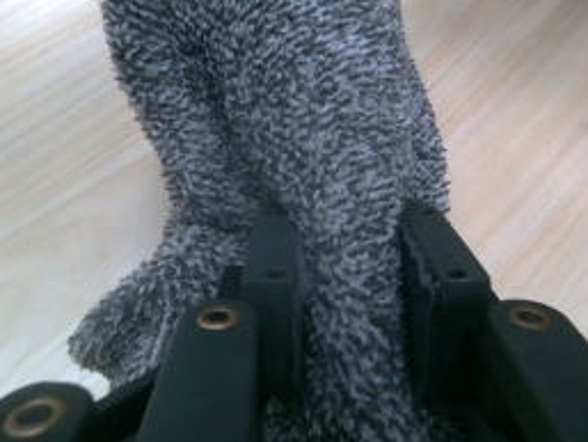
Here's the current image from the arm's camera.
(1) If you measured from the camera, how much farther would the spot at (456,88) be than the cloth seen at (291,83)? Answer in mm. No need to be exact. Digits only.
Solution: 131
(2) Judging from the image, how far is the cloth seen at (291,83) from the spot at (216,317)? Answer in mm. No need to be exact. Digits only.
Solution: 38
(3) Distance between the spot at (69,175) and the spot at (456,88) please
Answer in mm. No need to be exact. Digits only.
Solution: 157
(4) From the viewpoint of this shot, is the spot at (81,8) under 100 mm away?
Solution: no
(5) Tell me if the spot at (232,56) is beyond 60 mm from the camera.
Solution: yes
